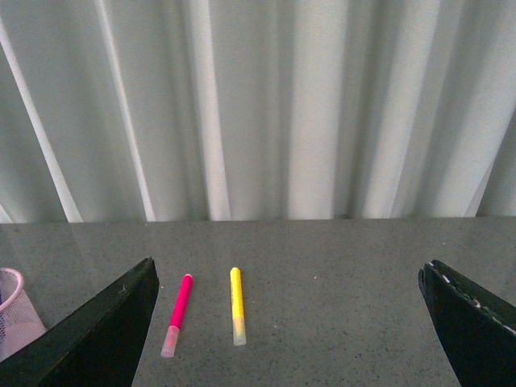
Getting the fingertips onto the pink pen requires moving twelve centimetres to the left, twenty-nine centimetres down and twenty-one centimetres forward.
